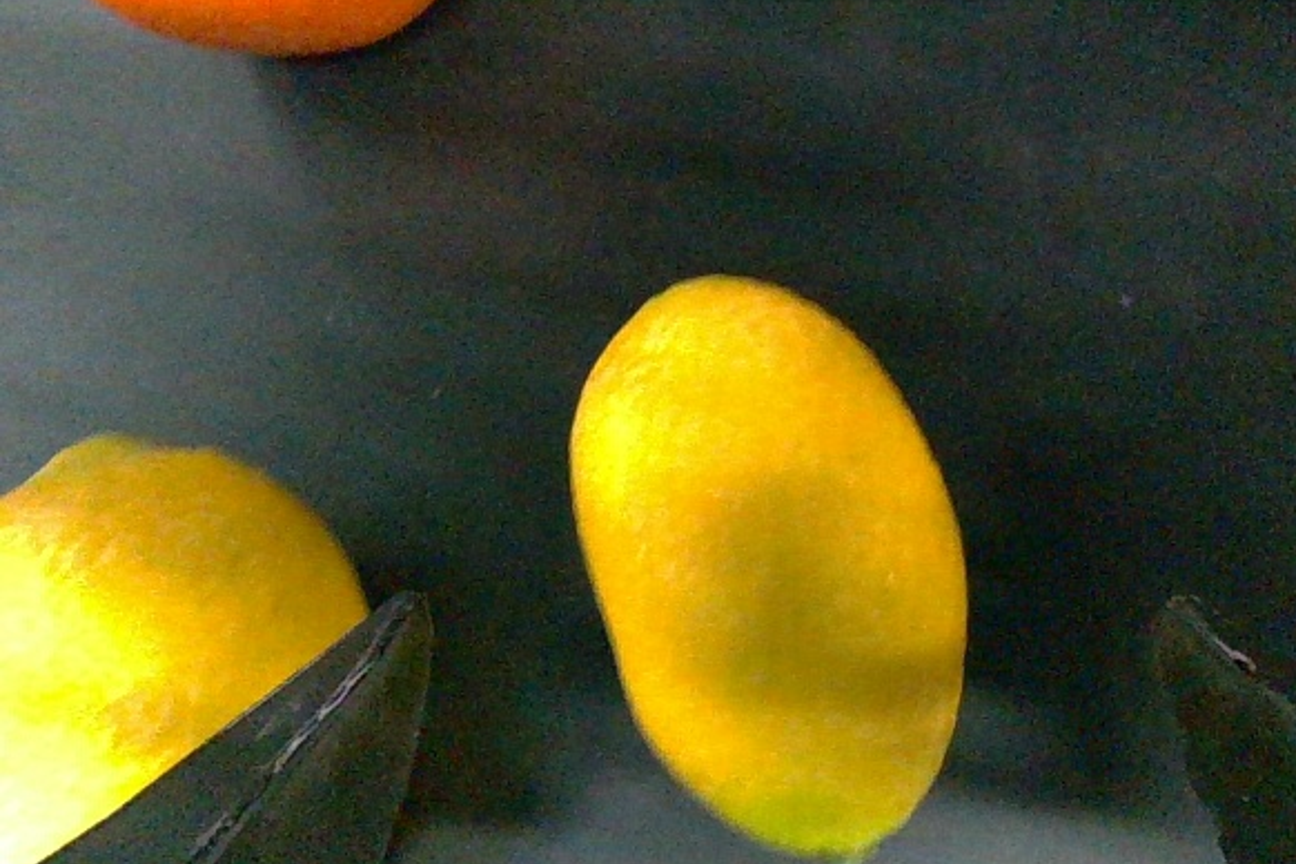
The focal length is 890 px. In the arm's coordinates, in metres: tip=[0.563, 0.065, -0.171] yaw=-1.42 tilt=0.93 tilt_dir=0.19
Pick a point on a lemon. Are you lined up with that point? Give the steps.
Lemon: at (769, 564)
Spot straight below the gripper: (780, 644)
Offset right in the picture ≈ -0.001 m
Offset up in the picture ≈ 0.009 m
Picture right, in the arm's axes = (cos(yaw), sin(yaw)) = (cos(-1.42), sin(-1.42)) = (0.150, -0.989)
Picture up, in the arm's axes = (-sin(yaw), cos(yaw)) = (0.989, 0.150)
Move = offset right × picture right + offset up × picture up = -0.001 × (0.150, -0.989) + 0.009 × (0.989, 0.150) = (0.009, 0.002) m
New position = tip + move = (0.563, 0.065) + (0.009, 0.002) = (0.572, 0.067) m
Distance to move = √(0.009² + 0.002²) = 0.009 m
Lined up (within 0.02 m)? 0.009 < 0.02, so yes
